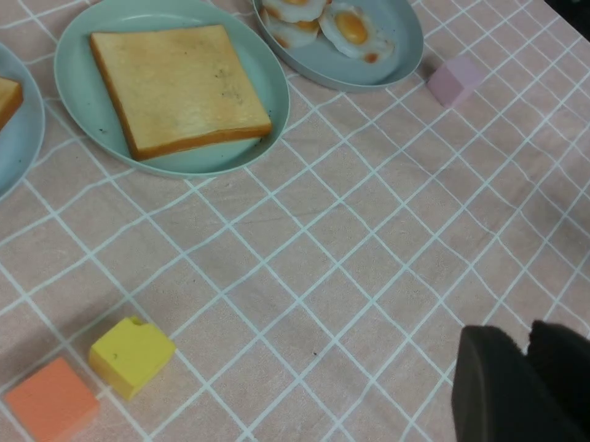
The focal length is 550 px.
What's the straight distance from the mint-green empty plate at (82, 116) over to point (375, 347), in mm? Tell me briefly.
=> Approximately 280 millimeters.
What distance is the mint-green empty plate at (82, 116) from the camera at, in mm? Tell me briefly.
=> 422 millimeters or so.
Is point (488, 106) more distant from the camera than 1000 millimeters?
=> no
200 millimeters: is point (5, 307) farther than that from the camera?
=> yes
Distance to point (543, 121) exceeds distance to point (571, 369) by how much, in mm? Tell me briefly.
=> Depth difference is 536 millimeters.
